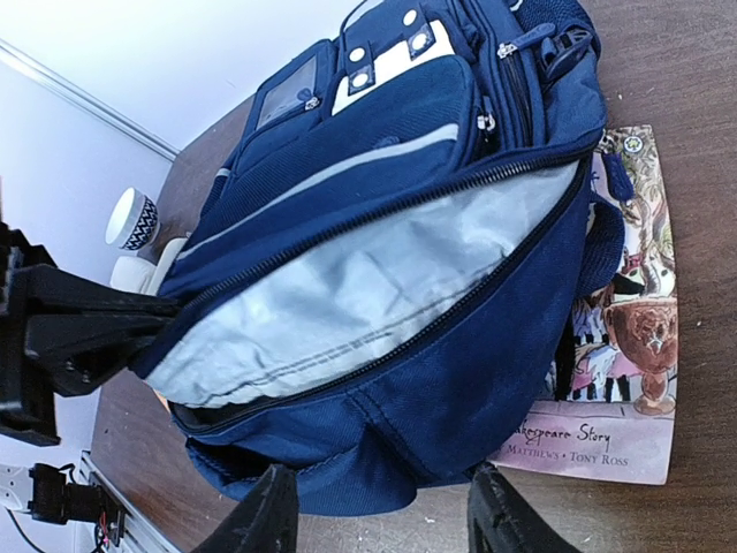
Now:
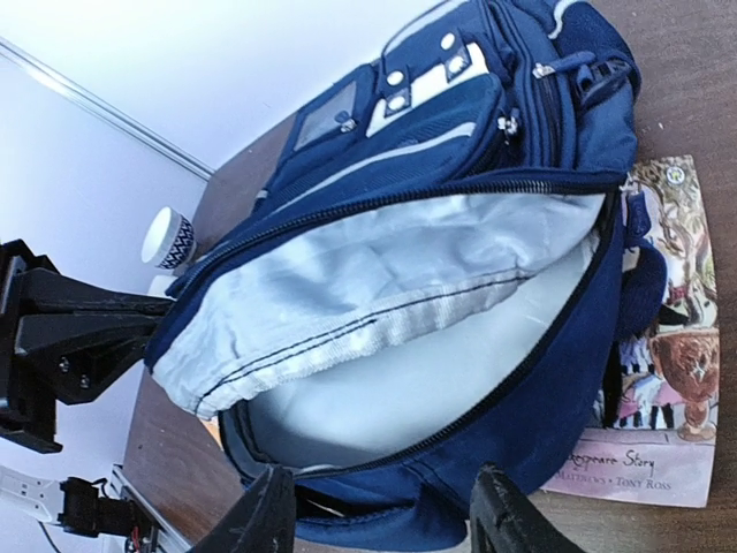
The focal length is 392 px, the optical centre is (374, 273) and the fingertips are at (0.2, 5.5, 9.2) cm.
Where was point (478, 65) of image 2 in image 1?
[442, 43]
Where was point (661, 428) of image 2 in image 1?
[616, 401]
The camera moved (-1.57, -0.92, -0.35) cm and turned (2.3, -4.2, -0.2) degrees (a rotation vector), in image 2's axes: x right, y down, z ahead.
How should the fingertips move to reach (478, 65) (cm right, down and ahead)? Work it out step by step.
Match in image 1: (442, 43)
Lens distortion: too large to triangulate
Depth by eye: about 23.4 cm
Right of the camera: about 7.1 cm
Down from the camera: about -14.2 cm
From the fingertips = (right, down, depth) - fingertips = (7.1, -14.2, 23.4) - (0.2, 5.5, 9.2) = (6.9, -19.7, 14.2) cm
Would the fingertips close on that exact spot? no
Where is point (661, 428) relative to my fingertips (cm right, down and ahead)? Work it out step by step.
Match in image 1: (616, 401)
Lens distortion: too large to triangulate
Depth by eye: about 14.1 cm
Right of the camera: about 13.7 cm
Down from the camera: about 7.4 cm
From the fingertips = (right, down, depth) - fingertips = (13.7, 7.4, 14.1) - (0.2, 5.5, 9.2) = (13.5, 1.9, 4.9) cm
Would the fingertips close on that exact spot? no
